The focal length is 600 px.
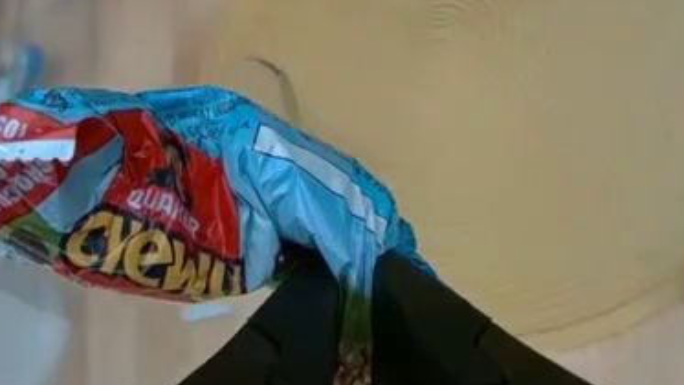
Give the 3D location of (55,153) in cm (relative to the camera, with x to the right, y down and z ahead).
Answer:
(-4.4, -0.6, 8.6)

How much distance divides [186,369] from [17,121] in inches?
13.06

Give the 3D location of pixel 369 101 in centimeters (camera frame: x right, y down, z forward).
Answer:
(1.7, -5.9, 38.7)

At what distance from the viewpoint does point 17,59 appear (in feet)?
1.76

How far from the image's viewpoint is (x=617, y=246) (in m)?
0.31

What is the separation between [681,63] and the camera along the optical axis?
31.8cm

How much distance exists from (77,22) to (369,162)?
351 mm

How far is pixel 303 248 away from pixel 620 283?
0.25 m

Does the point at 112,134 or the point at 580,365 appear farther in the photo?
the point at 580,365

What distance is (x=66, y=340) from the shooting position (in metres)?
0.43

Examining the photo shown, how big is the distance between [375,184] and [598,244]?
0.777 feet

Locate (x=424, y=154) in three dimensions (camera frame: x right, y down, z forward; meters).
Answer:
(0.048, -0.023, 0.361)

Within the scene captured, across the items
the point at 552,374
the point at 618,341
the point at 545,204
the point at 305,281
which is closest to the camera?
the point at 552,374

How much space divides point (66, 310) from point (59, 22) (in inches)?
11.49

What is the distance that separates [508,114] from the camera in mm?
347

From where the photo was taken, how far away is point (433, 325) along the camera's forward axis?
75mm

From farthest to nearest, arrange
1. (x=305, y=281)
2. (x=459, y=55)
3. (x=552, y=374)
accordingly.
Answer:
1. (x=459, y=55)
2. (x=305, y=281)
3. (x=552, y=374)

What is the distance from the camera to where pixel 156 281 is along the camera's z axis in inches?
3.78

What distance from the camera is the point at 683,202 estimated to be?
0.991 feet

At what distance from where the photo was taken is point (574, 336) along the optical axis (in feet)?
1.00

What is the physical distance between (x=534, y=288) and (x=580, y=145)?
0.08 metres

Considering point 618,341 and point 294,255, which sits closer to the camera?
point 294,255

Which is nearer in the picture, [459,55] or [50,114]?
[50,114]
